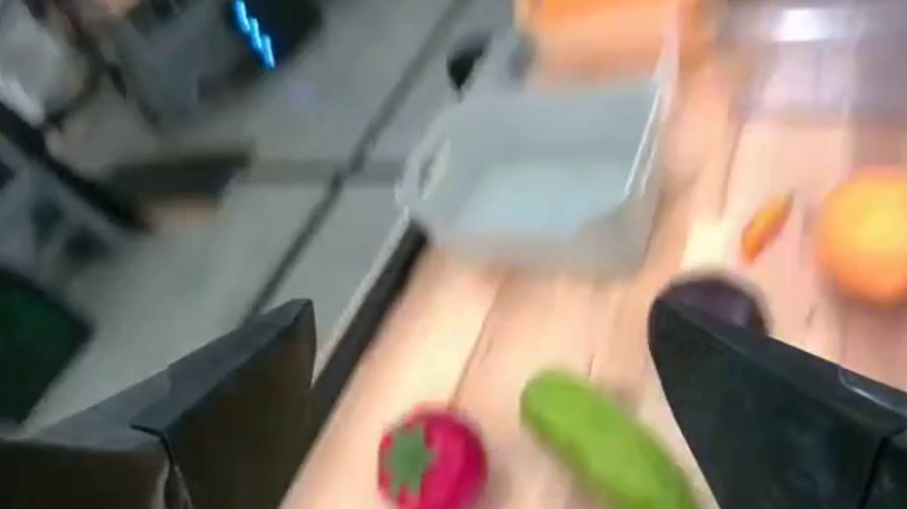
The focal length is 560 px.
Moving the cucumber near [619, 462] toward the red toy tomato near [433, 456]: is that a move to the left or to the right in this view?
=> left
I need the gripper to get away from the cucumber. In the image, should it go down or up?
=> up
